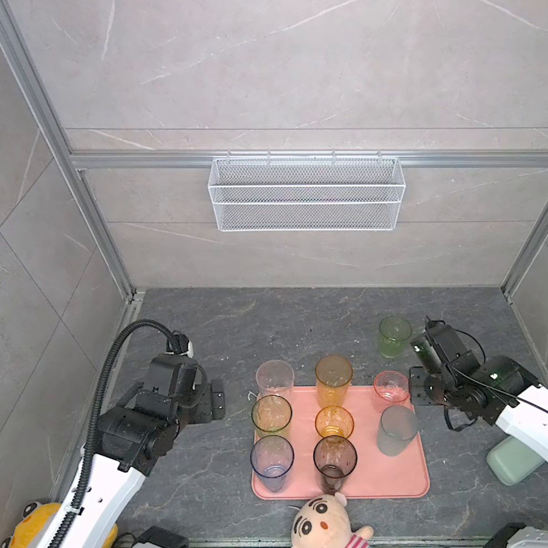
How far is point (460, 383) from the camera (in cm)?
54.6
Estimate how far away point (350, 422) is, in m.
0.856
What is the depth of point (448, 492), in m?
0.853
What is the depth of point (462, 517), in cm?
81.9
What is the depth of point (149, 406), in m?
0.532
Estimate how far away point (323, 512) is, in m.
0.742
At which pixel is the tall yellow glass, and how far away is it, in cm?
(332, 384), 85.4 cm
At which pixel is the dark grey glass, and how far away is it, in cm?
(333, 464), 86.6 cm
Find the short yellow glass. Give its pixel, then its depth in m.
(331, 420), 0.910 m
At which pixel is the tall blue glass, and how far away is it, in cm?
(273, 464), 85.7 cm
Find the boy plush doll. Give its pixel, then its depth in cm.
(323, 521), 72.8 cm
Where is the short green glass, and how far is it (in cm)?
(392, 342), 101.5 cm
